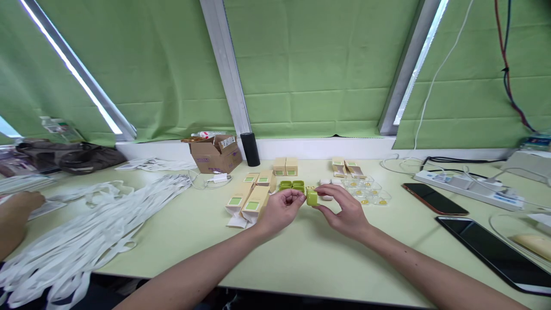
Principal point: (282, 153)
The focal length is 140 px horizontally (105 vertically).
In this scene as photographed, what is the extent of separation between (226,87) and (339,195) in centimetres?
75.3

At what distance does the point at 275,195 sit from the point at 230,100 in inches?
25.87

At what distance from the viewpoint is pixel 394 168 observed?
638 millimetres

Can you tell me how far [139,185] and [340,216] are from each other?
78.8 centimetres

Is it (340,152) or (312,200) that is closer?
(312,200)

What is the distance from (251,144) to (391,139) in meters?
0.699

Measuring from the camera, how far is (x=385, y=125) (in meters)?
0.707

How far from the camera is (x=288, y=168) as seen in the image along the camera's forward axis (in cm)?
58.1

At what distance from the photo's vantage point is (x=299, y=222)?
362mm

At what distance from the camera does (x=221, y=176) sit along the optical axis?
58.6 cm

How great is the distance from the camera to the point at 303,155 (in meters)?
0.779

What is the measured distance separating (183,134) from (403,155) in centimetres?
127.6

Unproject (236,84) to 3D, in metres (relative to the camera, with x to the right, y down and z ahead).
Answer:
(-0.217, -0.426, 0.644)

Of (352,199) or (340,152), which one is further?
(340,152)

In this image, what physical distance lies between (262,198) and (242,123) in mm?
545

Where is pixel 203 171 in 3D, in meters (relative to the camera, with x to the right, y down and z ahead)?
(-0.380, 0.113, 0.661)

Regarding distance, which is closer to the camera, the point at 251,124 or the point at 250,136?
the point at 250,136

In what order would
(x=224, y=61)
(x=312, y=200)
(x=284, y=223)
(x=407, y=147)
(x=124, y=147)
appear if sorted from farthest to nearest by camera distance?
(x=124, y=147)
(x=407, y=147)
(x=224, y=61)
(x=312, y=200)
(x=284, y=223)

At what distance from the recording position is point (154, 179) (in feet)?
2.067

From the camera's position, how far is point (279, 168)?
58.3 cm

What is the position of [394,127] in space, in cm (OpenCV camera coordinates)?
(57.4, -17.5, 70.8)

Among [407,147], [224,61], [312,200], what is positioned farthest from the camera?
[407,147]

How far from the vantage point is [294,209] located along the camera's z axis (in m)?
0.290
